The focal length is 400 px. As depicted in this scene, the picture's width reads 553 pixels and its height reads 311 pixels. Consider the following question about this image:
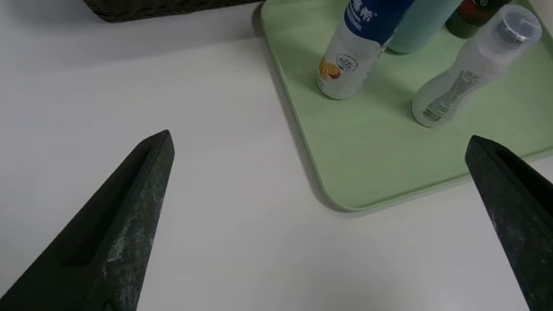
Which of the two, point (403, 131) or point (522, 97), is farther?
point (522, 97)

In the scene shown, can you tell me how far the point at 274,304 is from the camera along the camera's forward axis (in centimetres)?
34.2

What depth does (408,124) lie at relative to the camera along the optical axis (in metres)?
0.435

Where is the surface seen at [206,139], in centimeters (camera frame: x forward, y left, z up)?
(39.2, 6.8, 1.6)

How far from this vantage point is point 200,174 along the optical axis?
0.377m

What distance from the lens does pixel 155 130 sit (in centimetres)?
38.7

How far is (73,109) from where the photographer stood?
1.256ft

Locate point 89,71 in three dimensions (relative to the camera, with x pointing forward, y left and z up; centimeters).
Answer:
(40.1, 18.8, 8.5)

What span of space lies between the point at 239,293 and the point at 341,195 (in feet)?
0.437

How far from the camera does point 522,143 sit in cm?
44.9

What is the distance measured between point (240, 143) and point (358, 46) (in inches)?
5.73

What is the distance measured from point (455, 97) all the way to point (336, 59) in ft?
0.402

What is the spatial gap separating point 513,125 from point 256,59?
12.23 inches

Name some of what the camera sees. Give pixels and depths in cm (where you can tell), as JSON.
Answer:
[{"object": "blue-capped bottle", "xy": [368, 26], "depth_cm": 32.5}, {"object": "teal-grey cup", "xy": [435, 2], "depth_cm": 38.4}, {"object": "clear whitish bottle", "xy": [473, 65]}]

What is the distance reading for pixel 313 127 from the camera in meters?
0.413

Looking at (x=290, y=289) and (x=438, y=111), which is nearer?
(x=290, y=289)

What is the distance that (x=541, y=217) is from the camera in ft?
0.285

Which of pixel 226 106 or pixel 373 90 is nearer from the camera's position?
pixel 226 106
